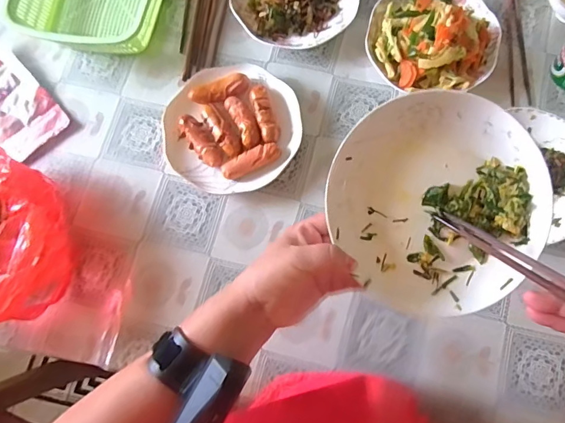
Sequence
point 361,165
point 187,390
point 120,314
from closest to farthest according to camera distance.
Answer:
1. point 187,390
2. point 361,165
3. point 120,314

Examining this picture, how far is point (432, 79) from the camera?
615 millimetres

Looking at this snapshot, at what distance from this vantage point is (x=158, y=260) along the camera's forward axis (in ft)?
2.19

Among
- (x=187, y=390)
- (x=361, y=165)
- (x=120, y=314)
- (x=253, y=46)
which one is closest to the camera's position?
(x=187, y=390)

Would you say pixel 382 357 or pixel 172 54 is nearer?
pixel 382 357

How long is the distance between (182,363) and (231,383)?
0.172ft

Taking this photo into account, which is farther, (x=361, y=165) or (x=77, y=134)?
(x=77, y=134)

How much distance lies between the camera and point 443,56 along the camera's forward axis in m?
0.59

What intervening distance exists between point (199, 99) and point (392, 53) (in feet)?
0.97

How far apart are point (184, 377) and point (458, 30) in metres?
0.56

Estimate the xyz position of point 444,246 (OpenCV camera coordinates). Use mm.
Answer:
(155, 33, 383)

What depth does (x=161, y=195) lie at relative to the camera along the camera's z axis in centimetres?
69.0

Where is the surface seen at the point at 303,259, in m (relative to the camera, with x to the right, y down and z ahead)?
(0.021, 0.040, 0.358)

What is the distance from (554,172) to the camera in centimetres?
55.3

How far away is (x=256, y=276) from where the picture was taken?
36.9cm

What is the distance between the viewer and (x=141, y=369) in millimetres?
377

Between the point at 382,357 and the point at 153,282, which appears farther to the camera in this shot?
the point at 153,282

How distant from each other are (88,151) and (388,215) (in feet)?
1.72

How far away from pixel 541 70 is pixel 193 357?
63.8 cm

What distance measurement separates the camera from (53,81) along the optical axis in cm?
77.3

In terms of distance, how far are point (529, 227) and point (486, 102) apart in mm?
122

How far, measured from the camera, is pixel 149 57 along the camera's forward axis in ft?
2.47

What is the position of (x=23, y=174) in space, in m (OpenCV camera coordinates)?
(-0.328, -0.048, 0.638)
